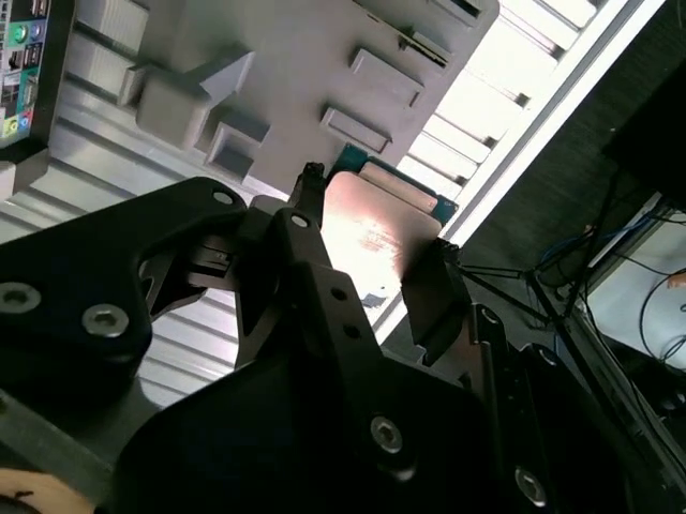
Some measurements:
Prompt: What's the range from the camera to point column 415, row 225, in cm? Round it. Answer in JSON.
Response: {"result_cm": 14}

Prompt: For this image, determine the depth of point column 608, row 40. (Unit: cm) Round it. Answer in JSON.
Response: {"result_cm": 31}

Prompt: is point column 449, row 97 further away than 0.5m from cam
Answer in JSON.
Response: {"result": false}

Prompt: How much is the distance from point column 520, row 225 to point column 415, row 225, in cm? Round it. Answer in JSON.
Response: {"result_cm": 133}

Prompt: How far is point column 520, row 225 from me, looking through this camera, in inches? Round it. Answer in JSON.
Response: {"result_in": 53}

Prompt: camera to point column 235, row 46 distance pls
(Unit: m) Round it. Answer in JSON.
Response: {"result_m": 0.31}

